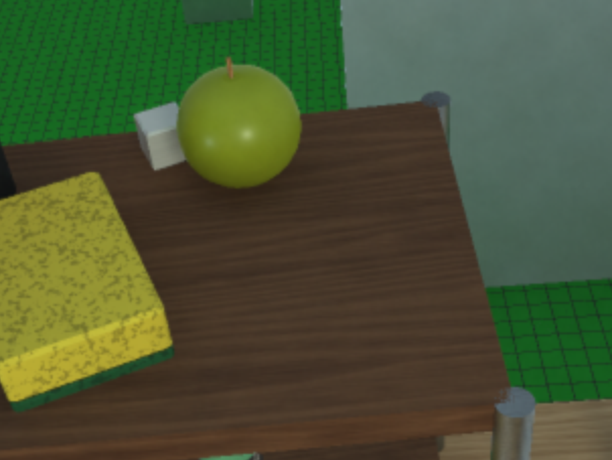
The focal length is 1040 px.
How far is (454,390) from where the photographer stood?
42.9 cm

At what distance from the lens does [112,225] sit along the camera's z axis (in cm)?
48.3

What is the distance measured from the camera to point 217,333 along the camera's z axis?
466 millimetres

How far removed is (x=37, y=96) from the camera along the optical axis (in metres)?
2.789

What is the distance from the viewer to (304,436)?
1.405ft

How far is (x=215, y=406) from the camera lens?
0.433 metres

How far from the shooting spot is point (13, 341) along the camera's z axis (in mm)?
429

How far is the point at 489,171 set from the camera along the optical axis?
189.4 cm
